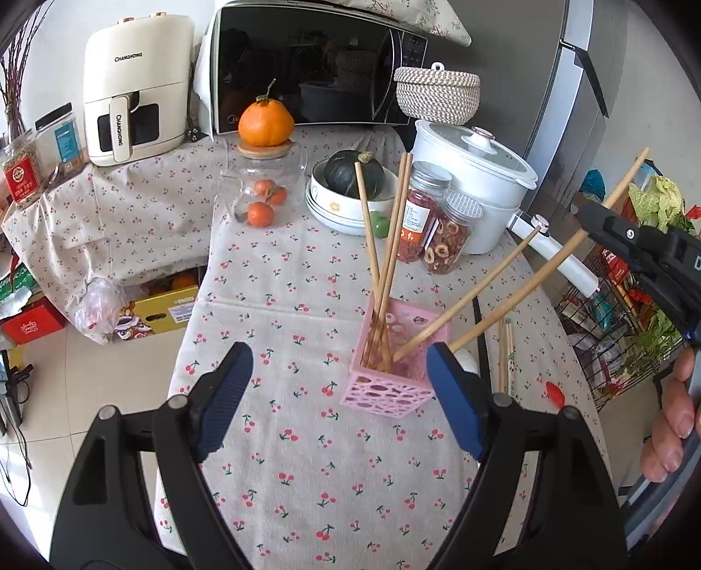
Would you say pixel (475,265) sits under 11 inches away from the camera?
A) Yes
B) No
B
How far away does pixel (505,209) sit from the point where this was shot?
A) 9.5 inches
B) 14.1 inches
B
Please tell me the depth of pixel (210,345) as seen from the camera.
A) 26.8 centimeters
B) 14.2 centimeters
A
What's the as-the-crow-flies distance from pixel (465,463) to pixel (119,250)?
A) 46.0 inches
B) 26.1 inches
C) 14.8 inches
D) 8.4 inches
B
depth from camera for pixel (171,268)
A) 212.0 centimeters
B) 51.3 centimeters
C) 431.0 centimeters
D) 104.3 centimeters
B
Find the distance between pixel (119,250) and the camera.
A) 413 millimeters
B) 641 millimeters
A
